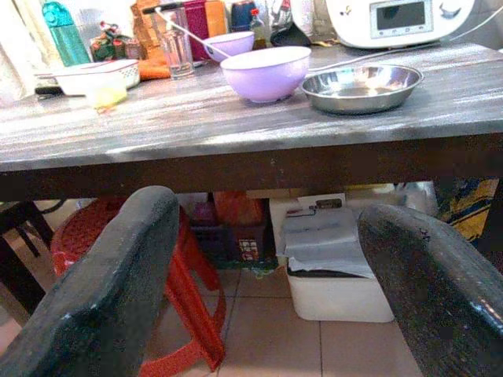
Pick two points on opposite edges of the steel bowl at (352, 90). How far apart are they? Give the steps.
True size ≈ 13.2 cm
Opposite edges: (305, 94), (416, 85)
Apparent size = √((416 − 305)² + (94 − 85)²) = 111 px
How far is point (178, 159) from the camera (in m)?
0.438
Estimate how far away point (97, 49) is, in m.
0.922
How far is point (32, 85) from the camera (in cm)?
113.4
